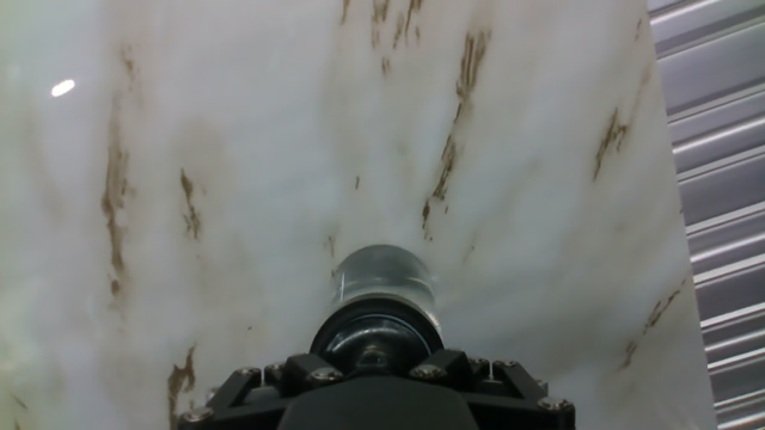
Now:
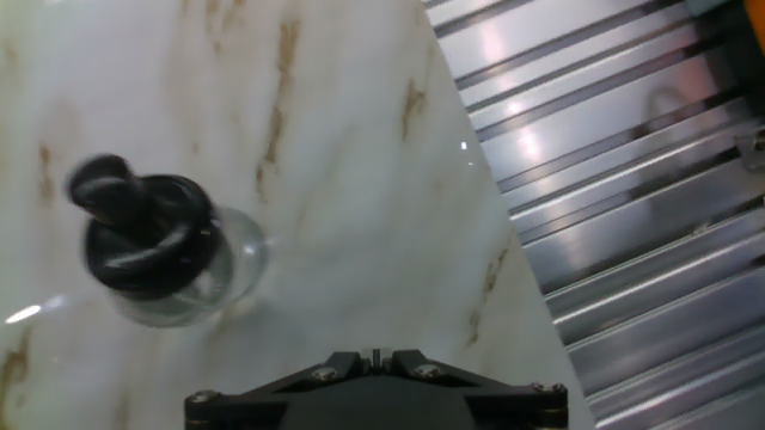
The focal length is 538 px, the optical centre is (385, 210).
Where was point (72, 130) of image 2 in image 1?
[216, 161]
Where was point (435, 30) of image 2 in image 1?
[658, 48]
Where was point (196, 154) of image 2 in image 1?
[357, 189]
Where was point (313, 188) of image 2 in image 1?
[483, 226]
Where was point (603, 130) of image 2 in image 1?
out of view
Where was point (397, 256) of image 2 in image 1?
[563, 293]
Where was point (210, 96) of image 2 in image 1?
[375, 125]
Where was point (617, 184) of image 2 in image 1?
out of view
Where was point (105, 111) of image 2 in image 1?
[253, 141]
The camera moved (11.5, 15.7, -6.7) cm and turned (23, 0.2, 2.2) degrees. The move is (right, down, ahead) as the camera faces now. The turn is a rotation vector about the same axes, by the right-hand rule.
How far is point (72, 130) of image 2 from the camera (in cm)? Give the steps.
Same point in image 1: (216, 161)
Lens distortion: small
Without the rotation = (216, 161) rotated by (-23, -0.2, -2.2) degrees = (208, 390)
Parallax in y = 390 - 130 = 260 px
Pixels from centre = 390 - 210 = 180 px
Depth = (focal length * move down - pixels from centre * move ahead) / parallax = (538 * 15.7 - 180 * (-6.7)) / 260 = (8446.6 - (-1206)) / 260 = 9652.6 / 260 = 37.1 cm
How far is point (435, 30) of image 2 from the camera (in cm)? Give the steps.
Same point in image 1: (658, 48)
Lens distortion: small
Without the rotation = (658, 48) rotated by (-23, -0.2, -2.2) degrees = (643, 259)
Parallax in y = 259 - 30 = 229 px
Pixels from centre = 259 - 210 = 49 px
Depth = (focal length * move down - pixels from centre * move ahead) / parallax = (538 * 15.7 - 49 * (-6.7)) / 229 = (8446.6 - (-328.3)) / 229 = 8774.9 / 229 = 38.3 cm
